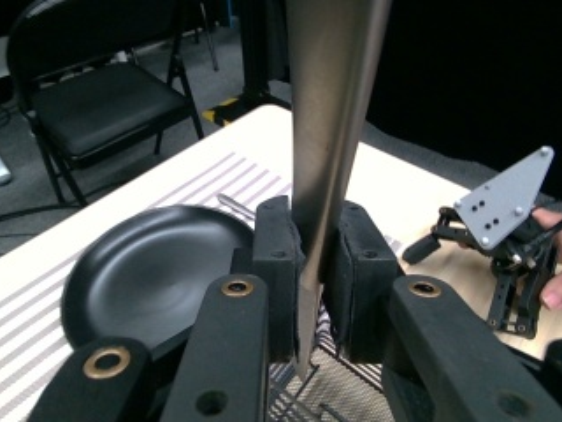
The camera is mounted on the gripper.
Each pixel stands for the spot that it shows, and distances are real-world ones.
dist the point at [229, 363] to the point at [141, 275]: 39 centimeters
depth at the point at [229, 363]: 5 centimeters
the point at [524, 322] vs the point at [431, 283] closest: the point at [431, 283]
